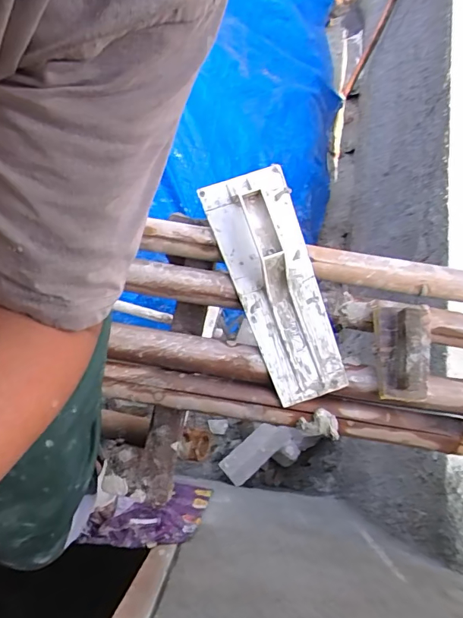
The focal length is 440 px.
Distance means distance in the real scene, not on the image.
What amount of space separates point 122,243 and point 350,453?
195.2cm

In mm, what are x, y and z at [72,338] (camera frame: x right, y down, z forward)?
(-89, 17, 246)

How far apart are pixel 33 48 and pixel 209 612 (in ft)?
2.265

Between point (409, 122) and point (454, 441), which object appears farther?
point (409, 122)

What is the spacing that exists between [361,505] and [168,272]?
58.40 inches

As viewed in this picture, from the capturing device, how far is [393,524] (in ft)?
4.495

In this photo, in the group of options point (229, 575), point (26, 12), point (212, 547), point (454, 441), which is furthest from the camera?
point (212, 547)

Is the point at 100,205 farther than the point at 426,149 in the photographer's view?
No

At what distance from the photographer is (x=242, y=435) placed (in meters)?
2.099

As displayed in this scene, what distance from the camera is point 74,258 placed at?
224mm

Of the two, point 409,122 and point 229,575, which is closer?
point 229,575

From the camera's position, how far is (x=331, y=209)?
7.927ft

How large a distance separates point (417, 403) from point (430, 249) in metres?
1.039

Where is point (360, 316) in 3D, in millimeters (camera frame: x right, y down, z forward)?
(160, 10, 547)

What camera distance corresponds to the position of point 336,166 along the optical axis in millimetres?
2676

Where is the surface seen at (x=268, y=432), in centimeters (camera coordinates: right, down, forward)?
(16.1, 53.9, 192.4)

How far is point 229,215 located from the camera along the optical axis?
1.838 ft

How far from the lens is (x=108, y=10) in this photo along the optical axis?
0.506 feet

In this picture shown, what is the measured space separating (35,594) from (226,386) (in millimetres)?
2058

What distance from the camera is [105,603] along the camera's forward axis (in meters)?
1.976

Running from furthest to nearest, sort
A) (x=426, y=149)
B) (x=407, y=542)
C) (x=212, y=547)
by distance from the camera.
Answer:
1. (x=426, y=149)
2. (x=407, y=542)
3. (x=212, y=547)

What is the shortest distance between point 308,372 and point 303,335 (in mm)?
44

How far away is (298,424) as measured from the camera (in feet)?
1.727
